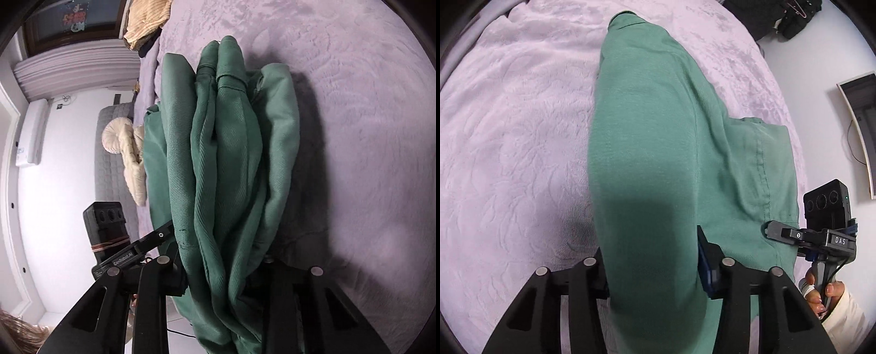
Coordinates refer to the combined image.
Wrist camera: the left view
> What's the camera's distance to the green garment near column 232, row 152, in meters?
Looking through the camera, the green garment near column 232, row 152 is about 0.07 meters away.
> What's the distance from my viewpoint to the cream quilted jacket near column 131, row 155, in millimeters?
The cream quilted jacket near column 131, row 155 sits 565 millimeters from the camera.
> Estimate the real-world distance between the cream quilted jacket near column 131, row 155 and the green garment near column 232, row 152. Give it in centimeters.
From the cream quilted jacket near column 131, row 155 to the green garment near column 232, row 152 it is 59 centimeters.
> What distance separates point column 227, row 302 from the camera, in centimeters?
From the lens, point column 227, row 302 is about 7 centimeters away.
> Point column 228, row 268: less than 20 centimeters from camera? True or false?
True.
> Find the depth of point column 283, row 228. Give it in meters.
In camera coordinates, point column 283, row 228 has a depth of 0.11 meters.
